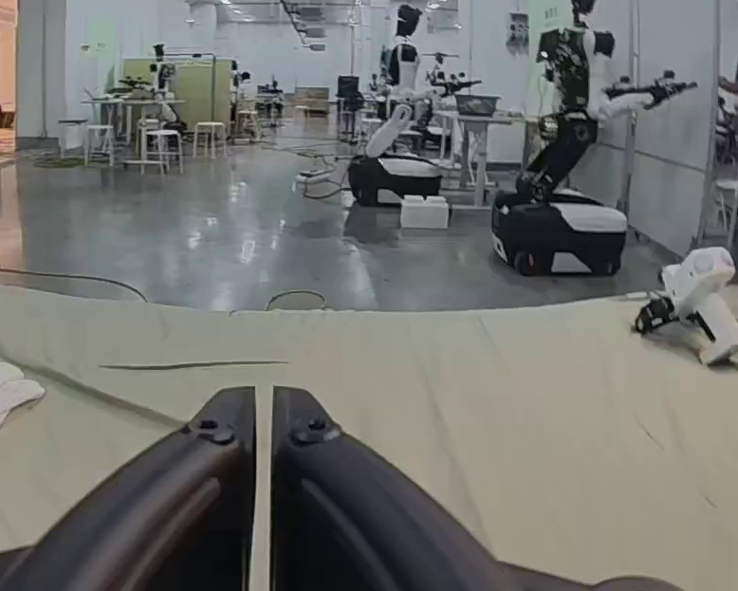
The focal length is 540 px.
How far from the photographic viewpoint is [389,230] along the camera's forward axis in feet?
11.177

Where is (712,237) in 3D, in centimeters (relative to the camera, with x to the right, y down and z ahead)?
(222.3, -24.1, 306.1)

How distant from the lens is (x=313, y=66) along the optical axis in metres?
6.534

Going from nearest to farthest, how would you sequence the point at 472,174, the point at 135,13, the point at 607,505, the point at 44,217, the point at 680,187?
1. the point at 607,505
2. the point at 680,187
3. the point at 44,217
4. the point at 472,174
5. the point at 135,13

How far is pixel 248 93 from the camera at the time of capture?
6.330 metres

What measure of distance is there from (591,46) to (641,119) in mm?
1121

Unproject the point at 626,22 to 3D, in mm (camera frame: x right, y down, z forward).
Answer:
(1837, -1717, 3102)

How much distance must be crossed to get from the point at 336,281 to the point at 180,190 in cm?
238.3

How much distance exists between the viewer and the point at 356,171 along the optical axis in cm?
398.1

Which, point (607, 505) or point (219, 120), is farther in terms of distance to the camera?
point (219, 120)

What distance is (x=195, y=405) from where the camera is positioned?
0.667 meters

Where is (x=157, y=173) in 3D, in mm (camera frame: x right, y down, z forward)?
(-2036, -1146, 4816)

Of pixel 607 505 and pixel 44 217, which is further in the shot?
pixel 44 217

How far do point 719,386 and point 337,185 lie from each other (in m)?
4.039

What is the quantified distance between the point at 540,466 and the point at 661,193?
2976 millimetres

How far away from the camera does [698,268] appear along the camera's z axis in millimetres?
838

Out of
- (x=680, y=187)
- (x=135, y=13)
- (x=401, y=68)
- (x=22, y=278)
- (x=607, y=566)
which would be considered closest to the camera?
(x=607, y=566)

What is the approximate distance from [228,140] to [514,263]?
15.521 feet

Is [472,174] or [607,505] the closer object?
[607,505]

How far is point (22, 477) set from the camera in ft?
1.567

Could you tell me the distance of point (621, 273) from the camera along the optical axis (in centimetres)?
271.1

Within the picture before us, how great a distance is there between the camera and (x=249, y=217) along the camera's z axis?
360.9 centimetres

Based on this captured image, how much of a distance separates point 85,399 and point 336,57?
678.2 cm
